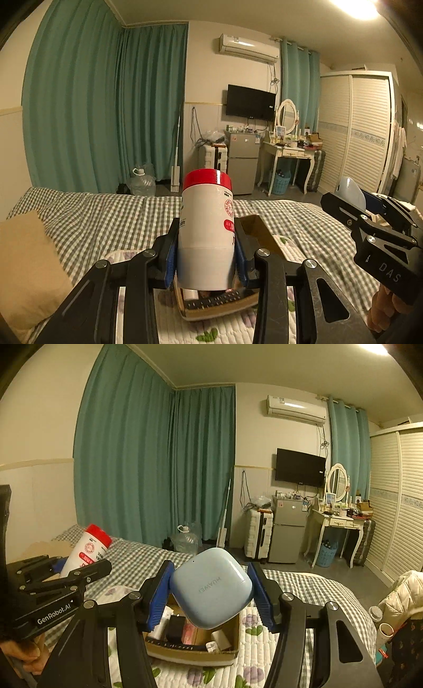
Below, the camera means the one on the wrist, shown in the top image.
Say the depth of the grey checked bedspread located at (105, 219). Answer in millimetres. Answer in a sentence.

Seen from the camera, the grey checked bedspread located at (105, 219) lies at a depth of 450 millimetres.

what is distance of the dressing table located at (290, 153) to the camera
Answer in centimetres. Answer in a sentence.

The z-distance from the camera to the dressing table located at (290, 153) is 190.5 centimetres.

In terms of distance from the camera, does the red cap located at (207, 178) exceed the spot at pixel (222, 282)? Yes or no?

Yes.

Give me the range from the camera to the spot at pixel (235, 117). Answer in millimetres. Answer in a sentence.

The range from the camera to the spot at pixel (235, 117) is 2084 millimetres.

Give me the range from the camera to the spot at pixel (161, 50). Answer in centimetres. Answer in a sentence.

Measured from the camera, the spot at pixel (161, 50) is 161.9 centimetres away.

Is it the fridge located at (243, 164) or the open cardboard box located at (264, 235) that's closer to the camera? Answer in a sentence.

Of the fridge located at (243, 164) and the open cardboard box located at (264, 235), the lower depth value goes to the open cardboard box.

